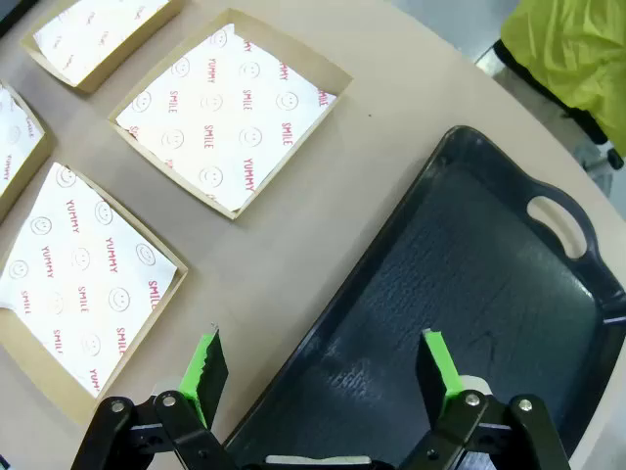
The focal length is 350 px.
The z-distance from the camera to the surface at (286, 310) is 9.9 inches.
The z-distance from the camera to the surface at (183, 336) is 9.3 inches.
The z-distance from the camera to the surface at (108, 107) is 10.1 inches.
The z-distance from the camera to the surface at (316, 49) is 11.4 inches.
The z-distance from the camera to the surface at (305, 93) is 11.0 inches.
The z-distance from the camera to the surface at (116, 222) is 8.9 inches.
